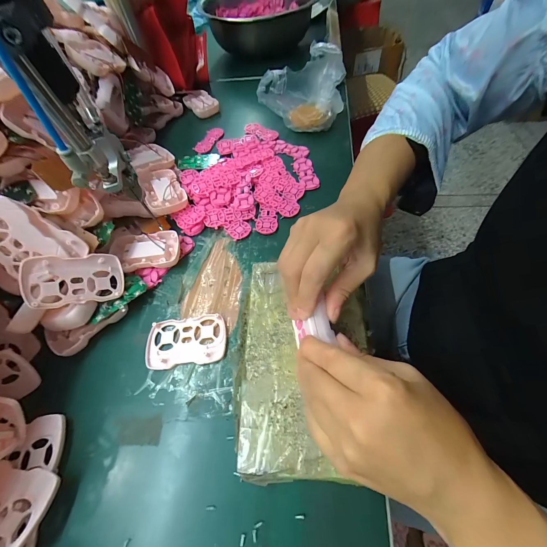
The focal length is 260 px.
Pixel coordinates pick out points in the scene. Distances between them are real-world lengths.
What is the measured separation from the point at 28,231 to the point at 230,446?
295mm

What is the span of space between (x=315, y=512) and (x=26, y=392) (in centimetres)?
31.2

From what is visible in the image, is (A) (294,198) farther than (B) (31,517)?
Yes

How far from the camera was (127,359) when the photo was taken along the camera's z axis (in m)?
0.288

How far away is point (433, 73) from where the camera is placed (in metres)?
0.266

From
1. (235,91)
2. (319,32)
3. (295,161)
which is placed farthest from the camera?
(319,32)

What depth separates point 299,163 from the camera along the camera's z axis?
432 mm

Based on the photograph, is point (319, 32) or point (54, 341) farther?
point (319, 32)

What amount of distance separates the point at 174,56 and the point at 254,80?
18.5 cm

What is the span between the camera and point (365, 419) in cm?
13.5

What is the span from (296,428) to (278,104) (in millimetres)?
497

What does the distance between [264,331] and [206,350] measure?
0.230 ft

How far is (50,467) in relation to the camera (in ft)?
0.757

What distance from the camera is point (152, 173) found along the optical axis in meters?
0.395

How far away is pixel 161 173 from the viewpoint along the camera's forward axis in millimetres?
402

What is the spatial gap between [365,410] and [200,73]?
718mm

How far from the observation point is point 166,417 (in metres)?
0.252

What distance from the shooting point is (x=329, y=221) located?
0.641 ft

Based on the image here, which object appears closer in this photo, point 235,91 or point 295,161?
point 295,161

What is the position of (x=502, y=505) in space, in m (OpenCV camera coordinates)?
(0.111, 0.112, 0.123)

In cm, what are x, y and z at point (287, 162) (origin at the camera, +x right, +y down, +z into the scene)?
(2.5, -19.7, 45.0)

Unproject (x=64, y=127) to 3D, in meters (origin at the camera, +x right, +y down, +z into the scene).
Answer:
(-0.127, -0.089, 0.155)

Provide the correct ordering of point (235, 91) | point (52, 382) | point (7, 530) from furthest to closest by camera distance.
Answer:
1. point (235, 91)
2. point (52, 382)
3. point (7, 530)
